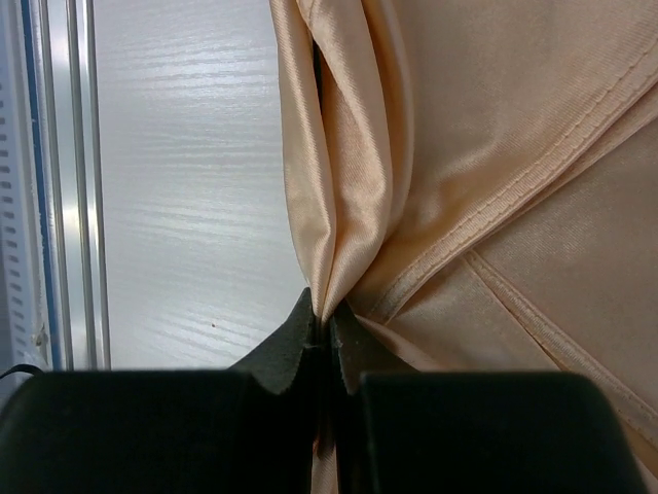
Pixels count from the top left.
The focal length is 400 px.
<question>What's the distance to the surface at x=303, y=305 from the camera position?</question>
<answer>The surface at x=303, y=305 appears at a camera distance of 13.7 cm.</answer>
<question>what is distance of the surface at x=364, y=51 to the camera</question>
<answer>From where the picture was taken, the surface at x=364, y=51 is about 11.4 cm away.</answer>
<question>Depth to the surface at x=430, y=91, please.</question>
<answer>The surface at x=430, y=91 has a depth from the camera of 11.9 cm.</answer>
